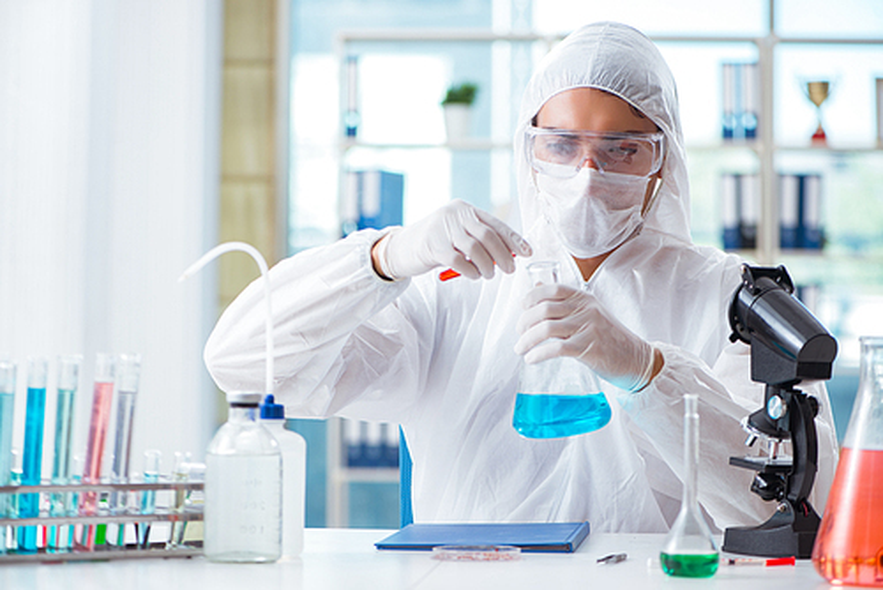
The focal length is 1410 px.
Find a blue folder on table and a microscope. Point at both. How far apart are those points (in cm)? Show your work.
Blue folder on table: at (490, 536), depth ~ 159.2 cm
Microscope: at (783, 410), depth ~ 149.0 cm
Offset across the image ~ 34.0 cm
Depth offset = 159.2 - 149.0 = 10.2 cm
Distance = sqrt(offset across the image**2 + depth offset**2) = sqrt(34.0**2 + 10.2**2) = 35.5 cm
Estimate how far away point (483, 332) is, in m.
2.106
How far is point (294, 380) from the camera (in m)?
1.888
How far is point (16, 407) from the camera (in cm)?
149.9
